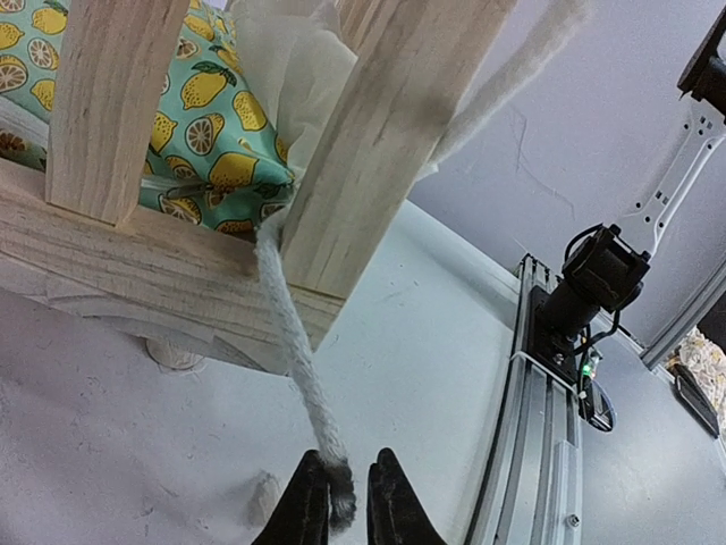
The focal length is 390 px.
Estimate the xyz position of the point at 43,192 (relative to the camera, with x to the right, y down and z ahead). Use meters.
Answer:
(-0.090, -0.021, 0.086)

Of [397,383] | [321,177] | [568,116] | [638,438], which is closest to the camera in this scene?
[321,177]

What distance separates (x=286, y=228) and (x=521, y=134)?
1.885 feet

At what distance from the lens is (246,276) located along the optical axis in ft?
0.350

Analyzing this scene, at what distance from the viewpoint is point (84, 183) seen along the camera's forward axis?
0.084 meters

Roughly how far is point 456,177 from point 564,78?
0.819 ft

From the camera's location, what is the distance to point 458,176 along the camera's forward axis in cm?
62.1

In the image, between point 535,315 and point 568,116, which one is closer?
point 535,315

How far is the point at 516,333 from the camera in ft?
1.402

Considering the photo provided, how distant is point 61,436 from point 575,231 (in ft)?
2.227

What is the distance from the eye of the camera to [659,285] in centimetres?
52.3

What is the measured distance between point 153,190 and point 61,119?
0.247 ft

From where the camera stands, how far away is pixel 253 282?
0.353ft

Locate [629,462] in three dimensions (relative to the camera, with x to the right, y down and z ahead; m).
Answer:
(0.286, 0.204, 0.297)

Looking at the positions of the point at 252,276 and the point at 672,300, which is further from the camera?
the point at 672,300

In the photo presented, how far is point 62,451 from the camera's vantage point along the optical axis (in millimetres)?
132

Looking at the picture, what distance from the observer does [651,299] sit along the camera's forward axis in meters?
0.535

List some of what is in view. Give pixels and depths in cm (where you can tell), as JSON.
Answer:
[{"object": "tie cord", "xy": [297, 353]}, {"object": "pet bed", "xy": [386, 136], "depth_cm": 8.6}]
